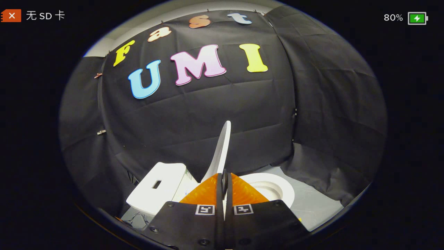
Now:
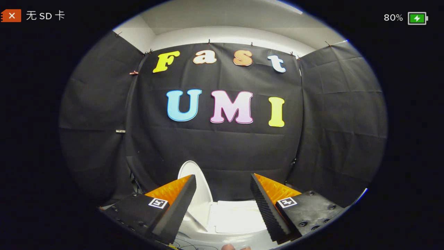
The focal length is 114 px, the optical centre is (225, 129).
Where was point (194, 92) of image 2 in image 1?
[153, 64]
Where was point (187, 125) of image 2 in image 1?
[154, 99]
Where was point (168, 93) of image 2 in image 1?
[129, 77]
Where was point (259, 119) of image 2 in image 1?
[234, 67]
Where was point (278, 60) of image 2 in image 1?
[240, 16]
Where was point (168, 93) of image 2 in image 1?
[129, 76]
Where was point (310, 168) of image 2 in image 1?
[317, 118]
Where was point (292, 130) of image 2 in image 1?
[280, 73]
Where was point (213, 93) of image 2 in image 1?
[172, 57]
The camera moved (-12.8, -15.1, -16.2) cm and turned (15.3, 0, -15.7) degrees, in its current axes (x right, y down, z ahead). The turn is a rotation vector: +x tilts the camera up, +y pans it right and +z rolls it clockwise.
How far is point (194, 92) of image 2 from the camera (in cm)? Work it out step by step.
Same point in image 1: (153, 64)
Lens distortion: too large to triangulate
Depth ≈ 88.7 cm
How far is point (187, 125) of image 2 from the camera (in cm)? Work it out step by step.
Same point in image 1: (154, 99)
Lens distortion: too large to triangulate
Depth ≈ 87.4 cm
